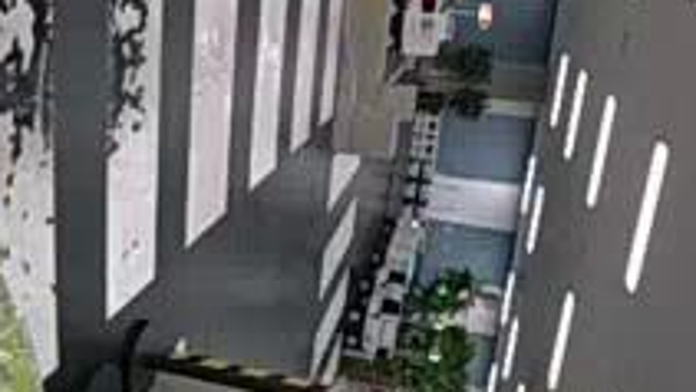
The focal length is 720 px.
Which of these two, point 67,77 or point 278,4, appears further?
point 278,4

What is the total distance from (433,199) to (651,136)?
7.994m

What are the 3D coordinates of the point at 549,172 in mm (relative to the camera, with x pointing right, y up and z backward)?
(3123, 381, -11927)

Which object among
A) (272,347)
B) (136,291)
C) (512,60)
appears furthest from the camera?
(512,60)

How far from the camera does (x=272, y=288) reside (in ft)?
16.680

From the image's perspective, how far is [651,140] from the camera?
644.1 cm

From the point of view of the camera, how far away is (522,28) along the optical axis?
13.395 meters

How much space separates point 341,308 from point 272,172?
4.647 m

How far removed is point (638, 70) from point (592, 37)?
2.711m

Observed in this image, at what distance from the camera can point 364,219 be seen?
32.566ft

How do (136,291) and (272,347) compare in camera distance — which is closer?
(136,291)

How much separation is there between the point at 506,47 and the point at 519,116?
51.45 inches

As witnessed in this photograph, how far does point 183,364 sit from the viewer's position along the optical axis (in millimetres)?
2806

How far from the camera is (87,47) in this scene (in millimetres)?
2058

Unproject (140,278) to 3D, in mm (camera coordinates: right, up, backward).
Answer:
(-813, -323, -2722)

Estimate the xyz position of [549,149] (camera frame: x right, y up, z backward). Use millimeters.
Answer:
(3231, 774, -12323)

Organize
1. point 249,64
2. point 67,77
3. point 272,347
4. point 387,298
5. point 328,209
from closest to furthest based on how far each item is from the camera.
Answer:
1. point 67,77
2. point 249,64
3. point 272,347
4. point 328,209
5. point 387,298

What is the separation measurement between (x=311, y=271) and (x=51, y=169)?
15.165ft

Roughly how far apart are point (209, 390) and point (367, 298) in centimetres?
700.5

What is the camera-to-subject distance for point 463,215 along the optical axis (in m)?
14.269

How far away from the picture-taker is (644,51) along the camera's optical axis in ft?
23.470

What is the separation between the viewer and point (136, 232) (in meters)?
2.631

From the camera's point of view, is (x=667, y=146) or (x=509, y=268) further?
(x=509, y=268)
